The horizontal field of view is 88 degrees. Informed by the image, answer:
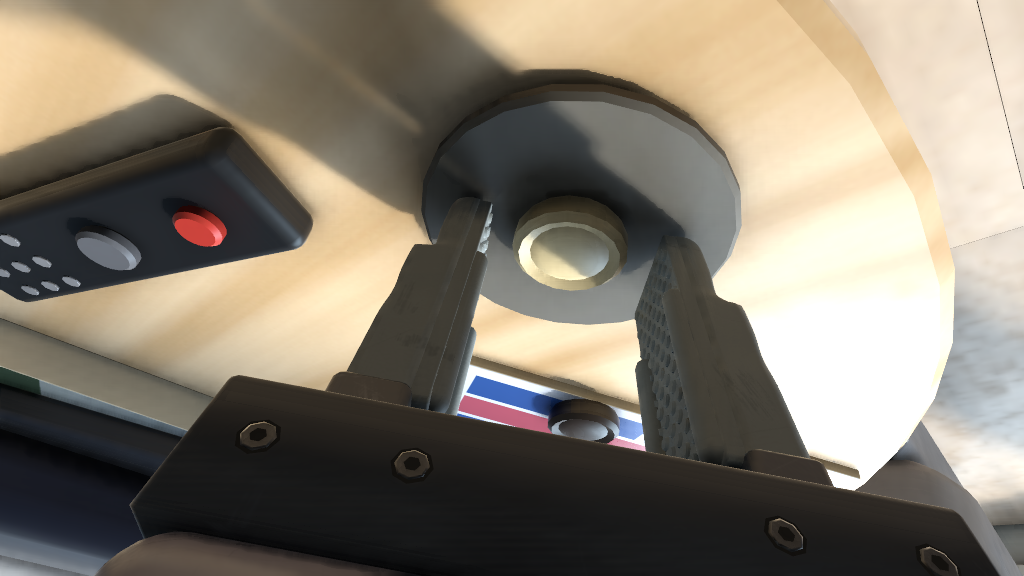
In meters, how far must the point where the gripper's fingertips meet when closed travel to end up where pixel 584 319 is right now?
0.037

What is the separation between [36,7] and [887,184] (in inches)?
8.30

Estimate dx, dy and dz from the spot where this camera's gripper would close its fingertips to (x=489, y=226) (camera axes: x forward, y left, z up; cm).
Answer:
(0.2, 2.2, 1.0)

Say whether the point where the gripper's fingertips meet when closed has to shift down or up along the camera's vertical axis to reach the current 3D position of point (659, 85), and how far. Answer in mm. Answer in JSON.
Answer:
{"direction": "up", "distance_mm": 38}

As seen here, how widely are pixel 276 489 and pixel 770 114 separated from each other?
0.402 feet

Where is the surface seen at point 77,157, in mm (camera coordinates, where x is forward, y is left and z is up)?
(166, 136, 41)

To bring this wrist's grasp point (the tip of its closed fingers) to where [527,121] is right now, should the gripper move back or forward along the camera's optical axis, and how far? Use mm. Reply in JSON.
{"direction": "back", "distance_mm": 27}

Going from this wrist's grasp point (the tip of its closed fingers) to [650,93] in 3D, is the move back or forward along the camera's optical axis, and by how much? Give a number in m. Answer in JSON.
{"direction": "back", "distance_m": 0.031}

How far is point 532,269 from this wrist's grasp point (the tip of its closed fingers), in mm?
10

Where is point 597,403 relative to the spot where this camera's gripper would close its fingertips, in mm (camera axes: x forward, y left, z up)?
(76, -21, -57)

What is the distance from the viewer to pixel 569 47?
0.382 feet

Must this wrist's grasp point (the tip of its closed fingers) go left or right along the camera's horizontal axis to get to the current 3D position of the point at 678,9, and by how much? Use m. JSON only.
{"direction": "right", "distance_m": 0.018}

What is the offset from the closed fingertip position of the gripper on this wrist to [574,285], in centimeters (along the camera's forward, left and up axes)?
(0.4, -0.3, -0.7)

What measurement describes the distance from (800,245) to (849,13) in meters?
0.454

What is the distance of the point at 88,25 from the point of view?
129 millimetres

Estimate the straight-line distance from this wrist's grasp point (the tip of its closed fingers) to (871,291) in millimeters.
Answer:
94

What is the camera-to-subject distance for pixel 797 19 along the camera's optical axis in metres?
0.106

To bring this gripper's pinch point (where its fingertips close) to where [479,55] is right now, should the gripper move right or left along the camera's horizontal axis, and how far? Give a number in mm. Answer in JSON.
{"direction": "left", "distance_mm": 23}

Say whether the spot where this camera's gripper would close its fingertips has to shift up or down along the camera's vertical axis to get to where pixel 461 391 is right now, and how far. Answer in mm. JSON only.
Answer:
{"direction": "down", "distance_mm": 31}

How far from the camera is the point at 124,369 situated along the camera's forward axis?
0.284 m
